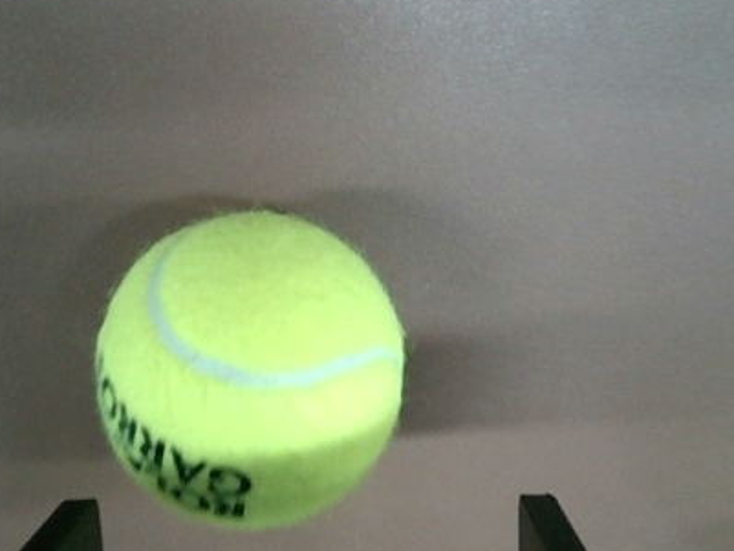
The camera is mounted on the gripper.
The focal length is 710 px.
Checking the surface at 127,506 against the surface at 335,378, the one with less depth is the surface at 335,378.
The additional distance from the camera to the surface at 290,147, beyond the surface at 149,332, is 0.04 m.
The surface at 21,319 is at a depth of 0.18 m.
